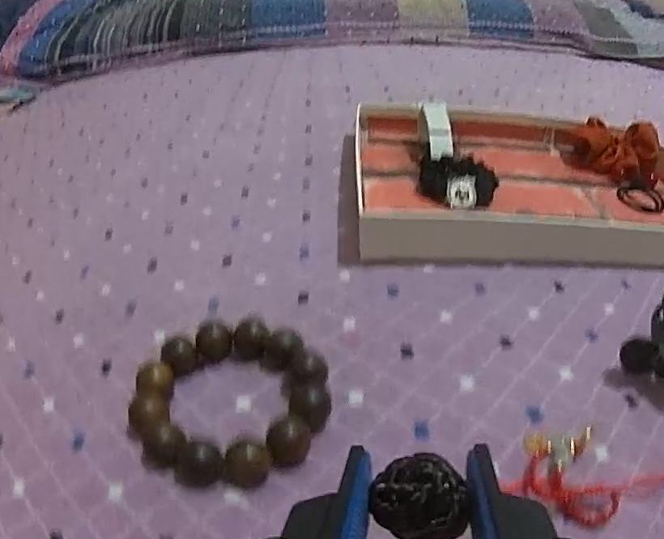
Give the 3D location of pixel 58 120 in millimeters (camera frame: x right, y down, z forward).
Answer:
(-458, -254, 712)

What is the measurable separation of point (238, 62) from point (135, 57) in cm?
29.6

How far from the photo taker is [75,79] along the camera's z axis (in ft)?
3.272

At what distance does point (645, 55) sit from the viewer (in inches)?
42.05

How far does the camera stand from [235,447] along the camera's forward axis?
18.6 centimetres

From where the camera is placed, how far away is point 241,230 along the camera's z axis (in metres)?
0.365

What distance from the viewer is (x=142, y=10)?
3.450 ft

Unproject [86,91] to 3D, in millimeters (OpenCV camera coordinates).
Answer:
(-499, -362, 868)

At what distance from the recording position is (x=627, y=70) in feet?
3.169

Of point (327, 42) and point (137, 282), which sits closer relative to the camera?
point (137, 282)

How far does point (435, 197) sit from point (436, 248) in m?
0.089

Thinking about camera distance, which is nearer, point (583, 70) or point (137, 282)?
point (137, 282)

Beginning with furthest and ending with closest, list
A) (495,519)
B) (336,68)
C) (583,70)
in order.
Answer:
(583,70)
(336,68)
(495,519)

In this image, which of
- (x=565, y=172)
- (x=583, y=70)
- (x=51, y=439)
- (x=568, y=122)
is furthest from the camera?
(x=583, y=70)

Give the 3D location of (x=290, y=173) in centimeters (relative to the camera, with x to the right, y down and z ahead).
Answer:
(-3.9, -8.6, 44.3)

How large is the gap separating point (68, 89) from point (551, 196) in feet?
3.201

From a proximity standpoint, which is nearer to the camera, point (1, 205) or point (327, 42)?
point (1, 205)

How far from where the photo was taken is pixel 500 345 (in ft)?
0.816

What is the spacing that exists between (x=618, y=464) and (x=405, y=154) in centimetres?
35.4

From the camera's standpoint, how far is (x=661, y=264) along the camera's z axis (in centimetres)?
30.8

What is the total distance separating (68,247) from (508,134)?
440 millimetres

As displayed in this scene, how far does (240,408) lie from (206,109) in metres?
0.532

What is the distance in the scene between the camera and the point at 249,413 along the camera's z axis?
0.728 ft
